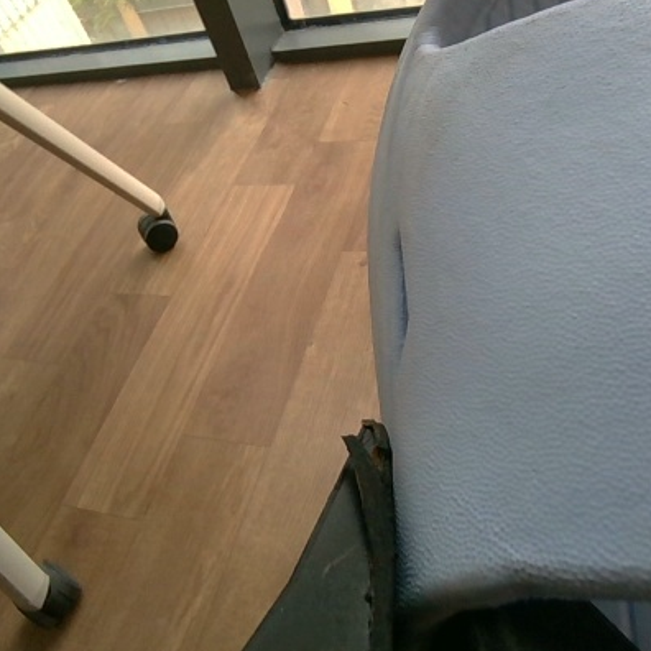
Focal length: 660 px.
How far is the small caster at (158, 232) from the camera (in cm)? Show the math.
True size: about 5.6 cm
Edge pixels: (151, 216), (168, 251)
Size in pixels = sqrt((168 - 151)^2 + (251 - 216)^2) = 39 px
Depth = focal length * true size / size in pixels = 660 * 5.6 / 39 = 94.8 cm
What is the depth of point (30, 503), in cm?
72.8
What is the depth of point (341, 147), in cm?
101.8
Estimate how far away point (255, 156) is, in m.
1.067
